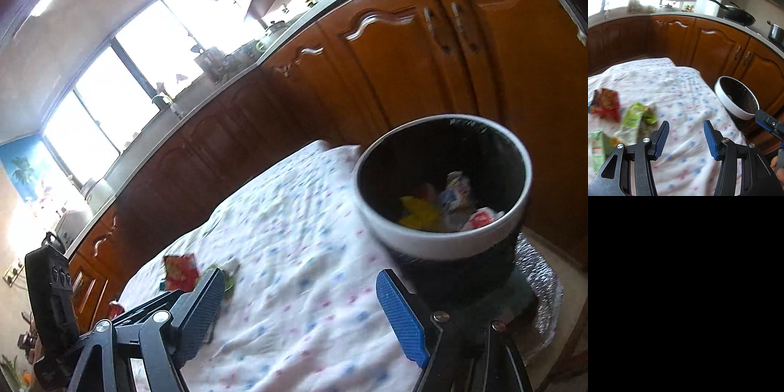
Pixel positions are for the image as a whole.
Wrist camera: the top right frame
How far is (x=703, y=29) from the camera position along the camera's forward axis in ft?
1.862

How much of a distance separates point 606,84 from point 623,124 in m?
0.192

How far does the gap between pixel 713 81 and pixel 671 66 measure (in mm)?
472

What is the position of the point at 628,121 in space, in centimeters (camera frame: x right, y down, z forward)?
(-11.8, 4.7, 16.0)

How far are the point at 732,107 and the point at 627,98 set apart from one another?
29.8cm

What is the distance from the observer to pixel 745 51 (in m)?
0.447

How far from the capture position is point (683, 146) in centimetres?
17.1

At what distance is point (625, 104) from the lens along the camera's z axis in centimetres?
20.8

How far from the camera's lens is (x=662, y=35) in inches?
35.53

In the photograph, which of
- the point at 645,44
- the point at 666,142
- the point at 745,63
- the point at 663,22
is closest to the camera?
the point at 666,142

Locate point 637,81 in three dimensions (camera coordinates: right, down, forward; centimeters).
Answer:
(-15.9, -5.3, 26.9)

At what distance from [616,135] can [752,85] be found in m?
0.718

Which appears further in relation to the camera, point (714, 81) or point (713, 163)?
point (714, 81)

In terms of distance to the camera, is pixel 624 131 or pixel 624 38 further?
pixel 624 38

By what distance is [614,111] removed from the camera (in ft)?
0.538

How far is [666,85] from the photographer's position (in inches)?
11.17

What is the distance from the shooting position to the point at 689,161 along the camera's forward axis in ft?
0.497
